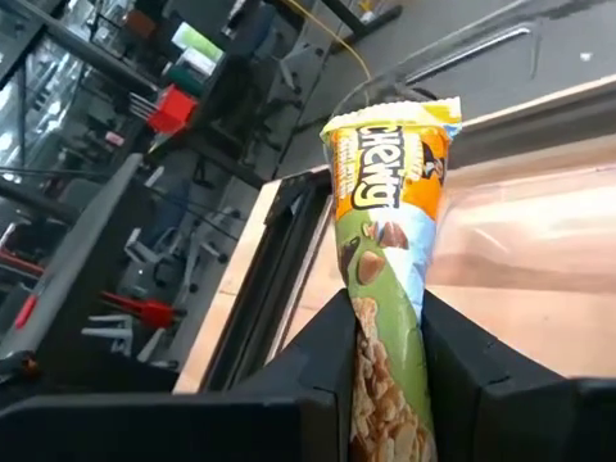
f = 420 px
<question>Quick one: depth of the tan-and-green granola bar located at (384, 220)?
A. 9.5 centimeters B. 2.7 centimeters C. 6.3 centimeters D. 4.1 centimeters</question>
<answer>A</answer>
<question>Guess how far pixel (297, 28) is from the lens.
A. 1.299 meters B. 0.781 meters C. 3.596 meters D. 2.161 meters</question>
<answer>C</answer>
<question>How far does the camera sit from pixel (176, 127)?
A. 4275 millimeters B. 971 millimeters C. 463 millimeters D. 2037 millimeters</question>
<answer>D</answer>
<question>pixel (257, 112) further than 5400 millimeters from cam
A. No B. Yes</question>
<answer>A</answer>
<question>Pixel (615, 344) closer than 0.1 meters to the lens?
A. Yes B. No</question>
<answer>B</answer>
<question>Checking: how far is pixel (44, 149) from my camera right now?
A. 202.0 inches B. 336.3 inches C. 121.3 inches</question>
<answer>C</answer>
